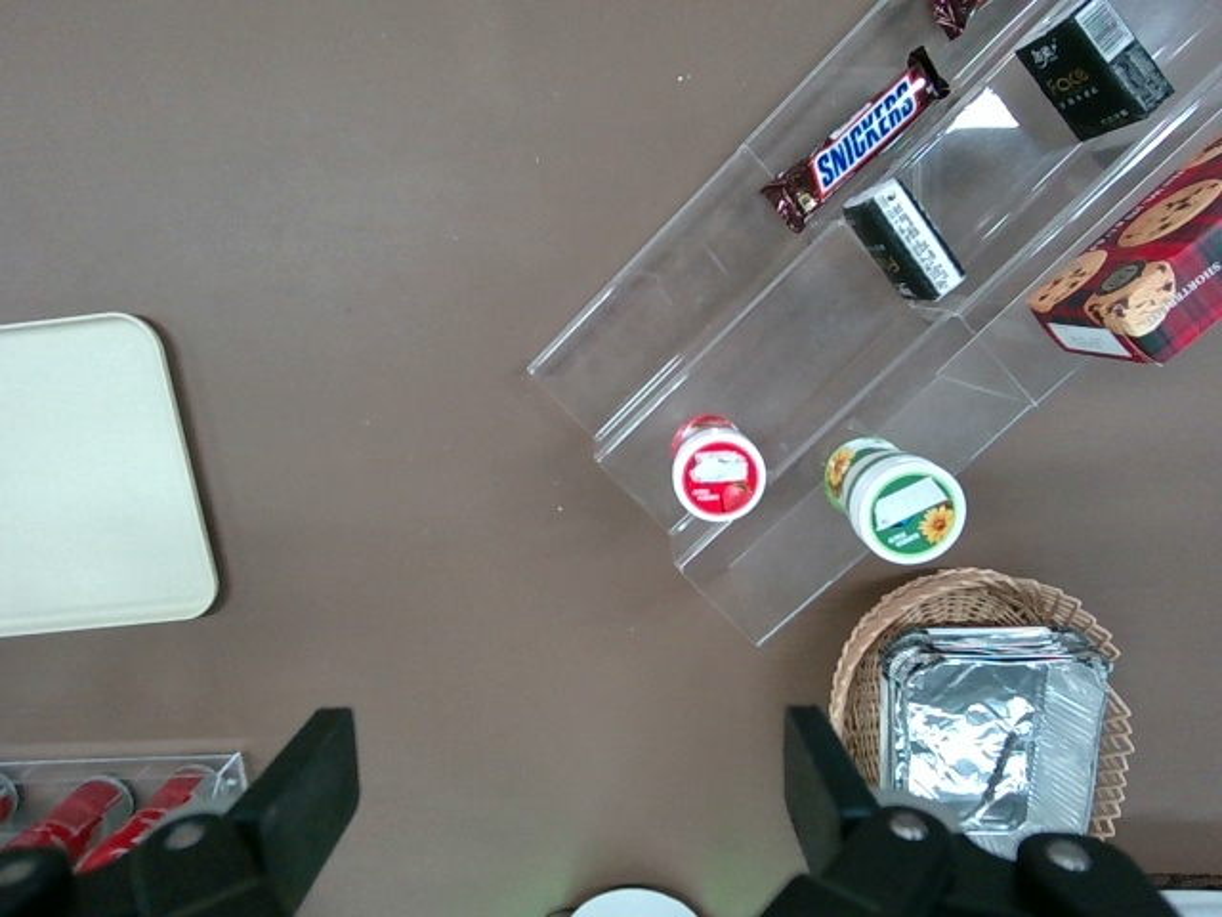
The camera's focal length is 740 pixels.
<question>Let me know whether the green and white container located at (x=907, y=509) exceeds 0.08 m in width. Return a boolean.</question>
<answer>false</answer>
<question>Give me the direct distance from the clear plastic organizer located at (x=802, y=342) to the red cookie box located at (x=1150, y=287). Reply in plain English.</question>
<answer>~0.261 m</answer>
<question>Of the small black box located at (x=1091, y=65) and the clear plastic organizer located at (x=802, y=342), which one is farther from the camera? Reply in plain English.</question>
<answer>It would be the clear plastic organizer.</answer>
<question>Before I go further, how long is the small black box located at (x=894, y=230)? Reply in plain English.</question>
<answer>Roughly 0.076 m.</answer>
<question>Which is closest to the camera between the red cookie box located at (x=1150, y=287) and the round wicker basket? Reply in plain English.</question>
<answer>It looks like the red cookie box is nearer.</answer>
